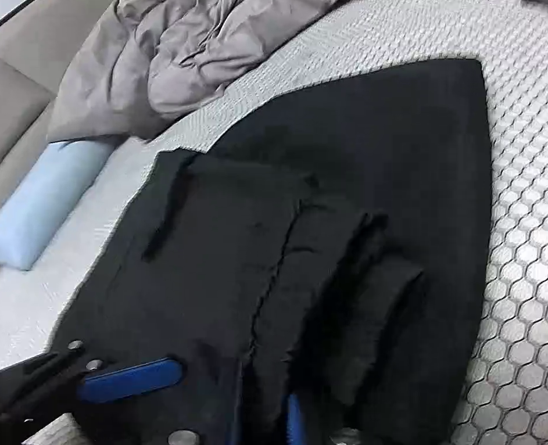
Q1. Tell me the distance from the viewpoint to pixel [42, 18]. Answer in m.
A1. 1.214m

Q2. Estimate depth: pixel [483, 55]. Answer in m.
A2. 0.215m

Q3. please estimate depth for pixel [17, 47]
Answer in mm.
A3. 1137mm

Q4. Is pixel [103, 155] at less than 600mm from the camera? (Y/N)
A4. N

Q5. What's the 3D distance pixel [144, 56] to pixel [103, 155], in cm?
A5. 28.8cm

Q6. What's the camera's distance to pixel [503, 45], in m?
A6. 0.208m

